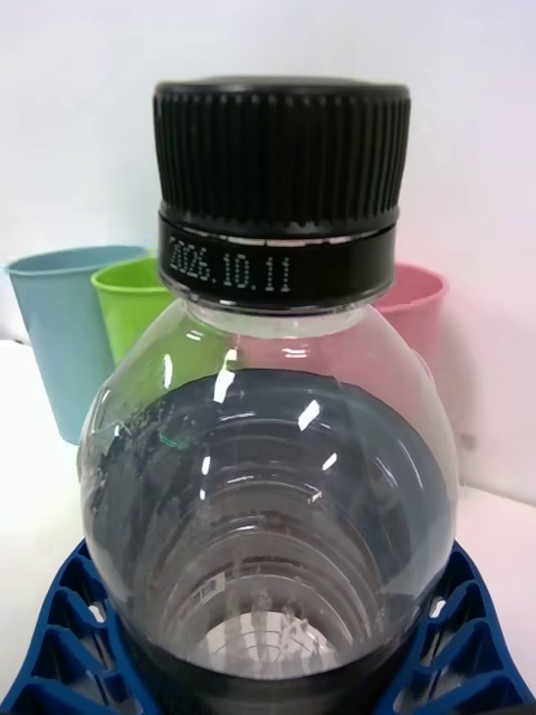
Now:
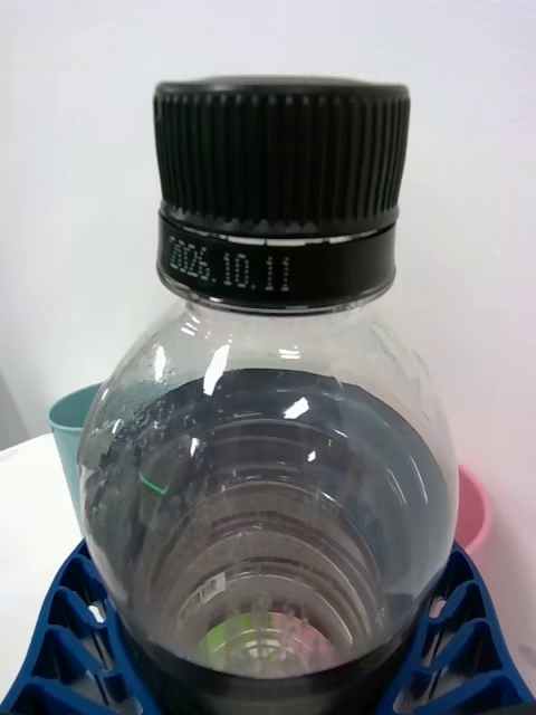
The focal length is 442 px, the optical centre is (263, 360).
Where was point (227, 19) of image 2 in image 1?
out of view
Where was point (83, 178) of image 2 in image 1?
[22, 26]
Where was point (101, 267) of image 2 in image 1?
[49, 135]
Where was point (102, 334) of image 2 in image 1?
[52, 214]
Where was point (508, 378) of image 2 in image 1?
[460, 181]
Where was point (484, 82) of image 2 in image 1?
out of view
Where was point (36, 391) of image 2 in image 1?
out of view
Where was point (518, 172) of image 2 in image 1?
out of view
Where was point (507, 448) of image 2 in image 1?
[457, 250]
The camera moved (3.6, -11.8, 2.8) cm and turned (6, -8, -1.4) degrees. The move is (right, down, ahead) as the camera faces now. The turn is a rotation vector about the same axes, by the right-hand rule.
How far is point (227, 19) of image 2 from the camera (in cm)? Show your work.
In image 1: out of view, so can't triangulate
Estimated depth ≈ 38.1 cm
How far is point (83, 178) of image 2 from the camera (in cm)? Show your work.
In image 1: (22, 26)
Lens distortion: too large to triangulate
Estimated depth ≈ 61.0 cm
